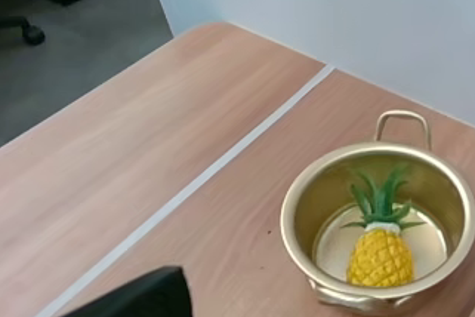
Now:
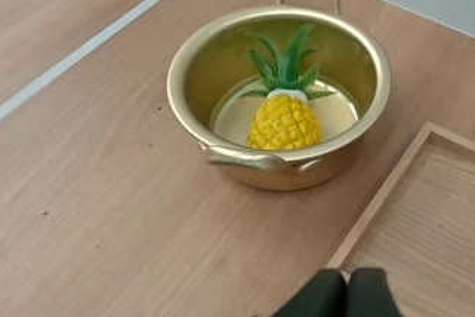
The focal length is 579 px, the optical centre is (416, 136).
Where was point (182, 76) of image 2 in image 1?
[292, 211]
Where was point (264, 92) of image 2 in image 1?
[362, 224]
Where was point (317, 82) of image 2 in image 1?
[409, 212]
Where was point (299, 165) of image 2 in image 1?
[395, 301]
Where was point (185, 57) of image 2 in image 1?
[295, 192]
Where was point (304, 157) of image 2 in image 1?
[399, 295]
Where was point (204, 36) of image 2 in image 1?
[312, 173]
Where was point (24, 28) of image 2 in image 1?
[158, 154]
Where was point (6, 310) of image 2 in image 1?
out of view
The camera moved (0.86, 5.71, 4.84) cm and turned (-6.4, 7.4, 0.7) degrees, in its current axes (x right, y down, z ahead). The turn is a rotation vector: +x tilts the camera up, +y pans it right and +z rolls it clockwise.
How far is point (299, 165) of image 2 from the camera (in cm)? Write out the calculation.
Same point in image 1: (395, 301)
Lens distortion: small
Without the rotation = (395, 301) rotated by (6.4, -7.4, -0.7) degrees = (322, 235)
Disparity in y = 235 - 165 = 70 px
Pixels from centre = 235 - 136 = 99 px
Depth = (focal length · move down - pixels from centre · move ahead) / disparity = (579 · 5.71 - 99 · 4.84) / 70 = (3306.09 - 479.16) / 70 = 2826.93 / 70 = 40.4 cm
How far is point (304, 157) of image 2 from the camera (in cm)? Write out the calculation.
Same point in image 1: (399, 295)
Lens distortion: small
Without the rotation = (399, 295) rotated by (6.4, -7.4, -0.7) degrees = (326, 229)
Disparity in y = 229 - 157 = 72 px
Pixels from centre = 229 - 136 = 93 px
Depth = (focal length · move down - pixels from centre · move ahead) / disparity = (579 · 5.71 - 93 · 4.84) / 72 = (3306.09 - 450.12) / 72 = 2855.97 / 72 = 39.7 cm
